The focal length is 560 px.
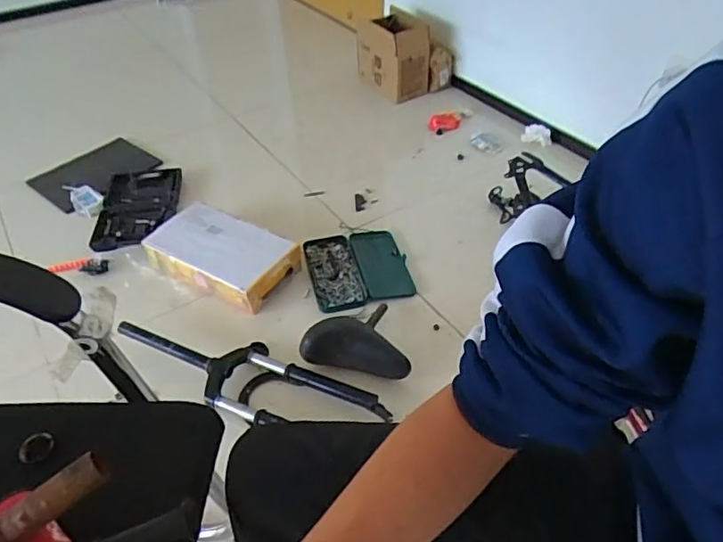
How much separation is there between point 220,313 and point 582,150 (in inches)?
51.29

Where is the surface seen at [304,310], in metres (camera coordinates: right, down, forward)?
(-0.138, 0.096, 1.350)

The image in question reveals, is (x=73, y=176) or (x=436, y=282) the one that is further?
(x=73, y=176)

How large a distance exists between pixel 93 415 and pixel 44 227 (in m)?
1.165

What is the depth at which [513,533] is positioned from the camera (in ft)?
1.445

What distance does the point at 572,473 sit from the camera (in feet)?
1.432

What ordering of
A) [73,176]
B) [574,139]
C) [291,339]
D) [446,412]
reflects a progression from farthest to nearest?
[574,139] → [73,176] → [291,339] → [446,412]

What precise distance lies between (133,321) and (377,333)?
1.871ft

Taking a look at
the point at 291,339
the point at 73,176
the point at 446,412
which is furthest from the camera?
the point at 73,176

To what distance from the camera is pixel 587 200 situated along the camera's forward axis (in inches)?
11.74

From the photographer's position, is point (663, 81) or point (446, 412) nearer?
point (446, 412)

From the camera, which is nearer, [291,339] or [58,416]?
[58,416]

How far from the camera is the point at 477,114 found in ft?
6.423

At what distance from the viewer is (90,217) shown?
1.537 meters

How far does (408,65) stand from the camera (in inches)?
80.03

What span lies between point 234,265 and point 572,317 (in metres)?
1.190

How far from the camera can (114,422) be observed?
60.9 centimetres

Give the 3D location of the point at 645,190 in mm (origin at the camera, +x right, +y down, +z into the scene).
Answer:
(131, -37, 257)

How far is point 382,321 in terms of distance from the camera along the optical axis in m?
1.243

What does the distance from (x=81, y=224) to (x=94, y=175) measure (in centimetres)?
17.1

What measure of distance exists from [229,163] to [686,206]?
1621 mm

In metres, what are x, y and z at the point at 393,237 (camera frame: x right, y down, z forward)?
(0.088, -0.091, 1.524)

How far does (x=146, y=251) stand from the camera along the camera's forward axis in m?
1.376
